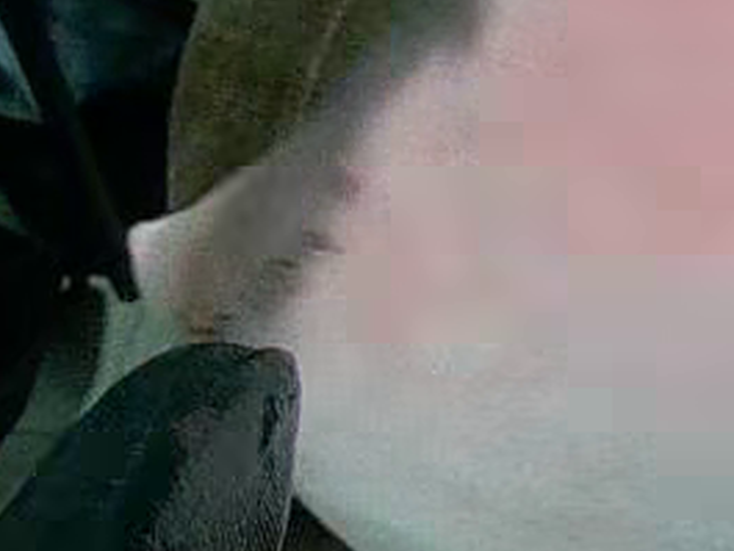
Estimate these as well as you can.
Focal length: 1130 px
1. Can you tell how far the spot at <272, 23> is from the camera?
[A] 0.250 m
[B] 0.053 m
[C] 0.541 m
[D] 0.115 m
C
2. Which is nearer to the camera, would you say: the spot at <516, 123> or the spot at <26, 297>?
[A] the spot at <516, 123>
[B] the spot at <26, 297>
A
3. In terms of distance from the camera, does the spot at <549, 175> exceed the spot at <264, 361>?
[A] Yes
[B] No
A
4. Report the point-to-point distance between the spot at <250, 247> and the spot at <549, 175>.
[A] 0.127 m
[B] 0.066 m
A
